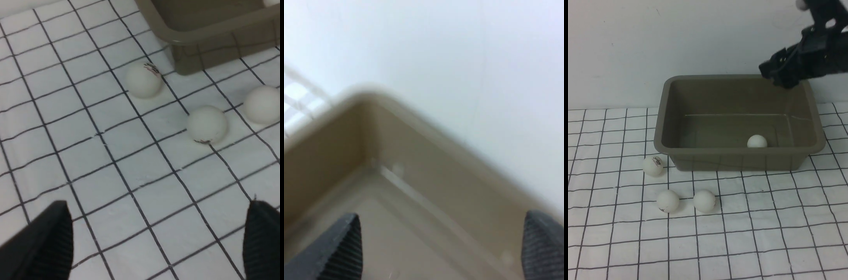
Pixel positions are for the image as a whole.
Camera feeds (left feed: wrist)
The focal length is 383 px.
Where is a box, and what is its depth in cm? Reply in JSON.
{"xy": [238, 44], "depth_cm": 42.8}
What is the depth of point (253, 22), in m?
0.368
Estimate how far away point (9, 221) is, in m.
0.360
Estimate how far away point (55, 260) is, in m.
0.099
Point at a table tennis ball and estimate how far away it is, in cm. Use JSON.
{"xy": [144, 80], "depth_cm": 41.2}
